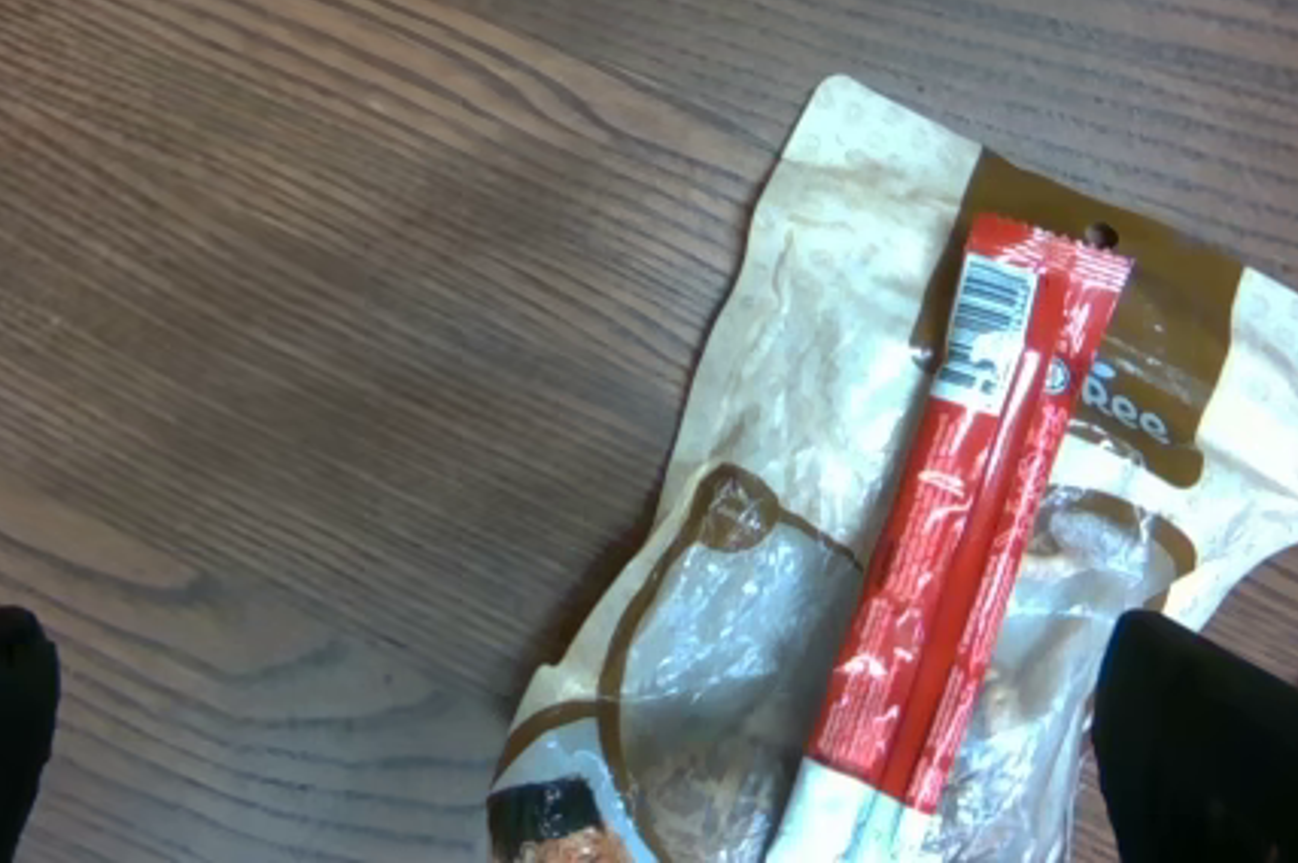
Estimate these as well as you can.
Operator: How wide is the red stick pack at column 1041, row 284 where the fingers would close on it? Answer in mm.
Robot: The red stick pack at column 1041, row 284 is roughly 27 millimeters across.
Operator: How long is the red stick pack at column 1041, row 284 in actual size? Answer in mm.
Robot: End to end, the red stick pack at column 1041, row 284 spans about 125 millimeters.
